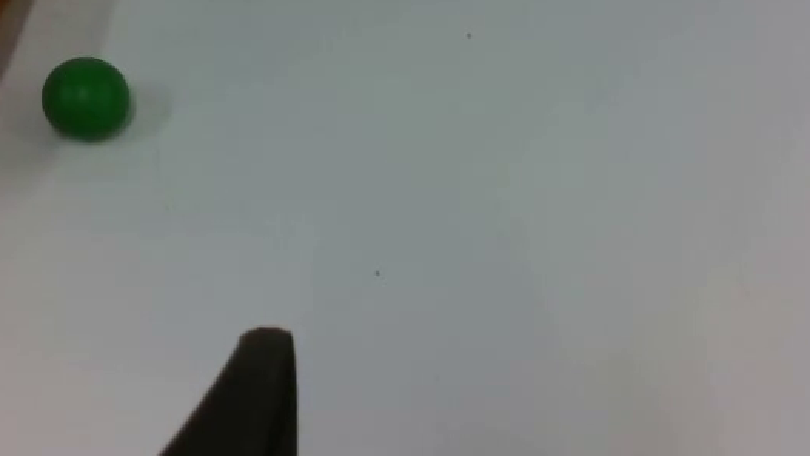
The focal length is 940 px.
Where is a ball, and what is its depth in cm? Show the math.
Location: (85, 91)
Edges: (42, 99), (131, 99)
Size in the image = 131 − 42 = 89 px
Physical size ≈ 4.5 cm
Distance from the camera = focal length × physical size / size in the image = 940 × 4.5 / 89 = 47.5 cm
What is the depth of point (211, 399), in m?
0.10
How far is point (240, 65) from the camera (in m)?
0.54
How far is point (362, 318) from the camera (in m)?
0.43
